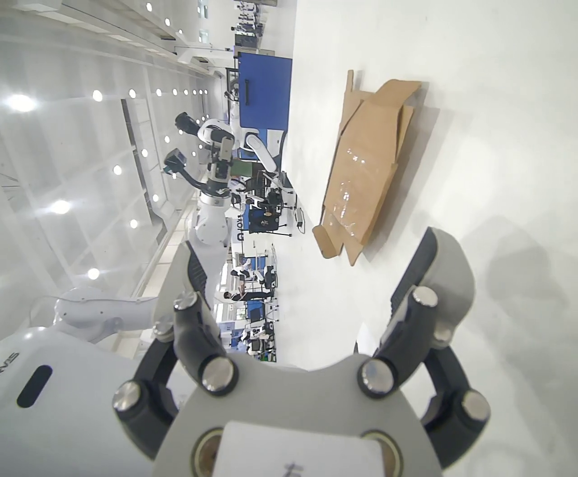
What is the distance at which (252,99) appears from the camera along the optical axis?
4.601 feet

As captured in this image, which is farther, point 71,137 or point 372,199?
point 71,137

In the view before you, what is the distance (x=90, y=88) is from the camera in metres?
4.097

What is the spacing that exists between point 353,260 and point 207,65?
8290 mm

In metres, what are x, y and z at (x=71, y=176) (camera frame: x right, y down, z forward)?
(-4.655, -1.053, 4.069)

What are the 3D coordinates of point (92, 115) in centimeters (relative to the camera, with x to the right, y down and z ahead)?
(-444.1, -241.5, 428.0)

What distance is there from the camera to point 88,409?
0.291 m

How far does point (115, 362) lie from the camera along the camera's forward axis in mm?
379

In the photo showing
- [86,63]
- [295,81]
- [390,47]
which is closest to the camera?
[390,47]

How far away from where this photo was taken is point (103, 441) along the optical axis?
26.7cm

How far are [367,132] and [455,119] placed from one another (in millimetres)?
96

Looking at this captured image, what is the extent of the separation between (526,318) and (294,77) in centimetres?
65.4

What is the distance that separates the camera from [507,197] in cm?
10.5

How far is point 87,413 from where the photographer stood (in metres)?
0.286

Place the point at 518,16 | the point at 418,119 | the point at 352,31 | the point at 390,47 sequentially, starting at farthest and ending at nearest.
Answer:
the point at 352,31 > the point at 390,47 > the point at 418,119 > the point at 518,16

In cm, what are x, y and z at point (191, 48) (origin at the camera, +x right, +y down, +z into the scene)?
(-306.7, -517.8, 591.2)

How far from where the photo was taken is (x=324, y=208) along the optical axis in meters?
0.358

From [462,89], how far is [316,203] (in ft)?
0.915

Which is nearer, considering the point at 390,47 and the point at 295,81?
the point at 390,47

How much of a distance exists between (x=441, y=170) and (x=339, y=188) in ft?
0.485

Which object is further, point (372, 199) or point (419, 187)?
point (372, 199)

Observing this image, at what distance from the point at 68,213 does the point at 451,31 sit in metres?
6.238

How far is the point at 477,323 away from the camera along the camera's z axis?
0.119 m
